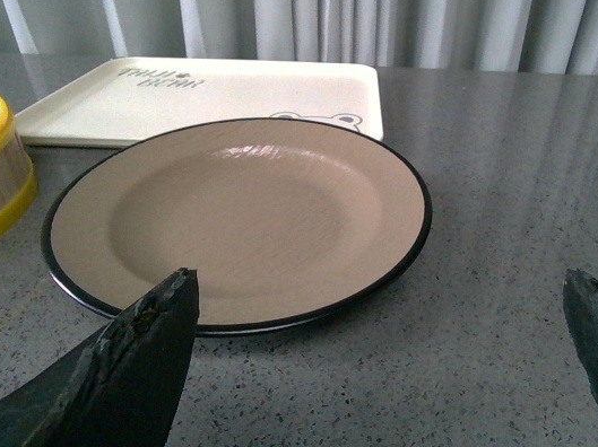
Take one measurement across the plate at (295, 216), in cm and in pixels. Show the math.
Actual span: about 21.1 cm
Edge pixels: (43, 240), (430, 213)
Span in pixels = sqrt((430 - 43)^2 + (240 - 213)^2) = 388 px
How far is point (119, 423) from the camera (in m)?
0.07
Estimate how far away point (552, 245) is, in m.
0.32
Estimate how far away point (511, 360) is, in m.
0.23
